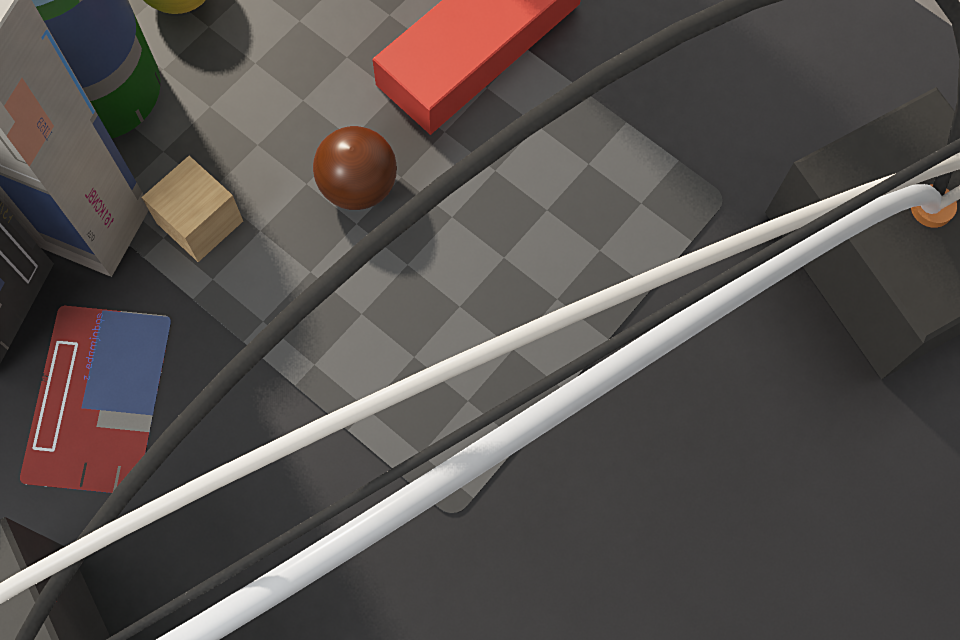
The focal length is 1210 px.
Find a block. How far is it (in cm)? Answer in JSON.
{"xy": [193, 208], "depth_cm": 55.9}
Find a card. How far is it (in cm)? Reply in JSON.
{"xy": [95, 398], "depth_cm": 56.0}
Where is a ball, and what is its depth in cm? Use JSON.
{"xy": [354, 168], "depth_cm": 55.8}
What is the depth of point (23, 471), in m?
0.548
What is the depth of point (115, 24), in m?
0.534
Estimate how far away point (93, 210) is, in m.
0.533
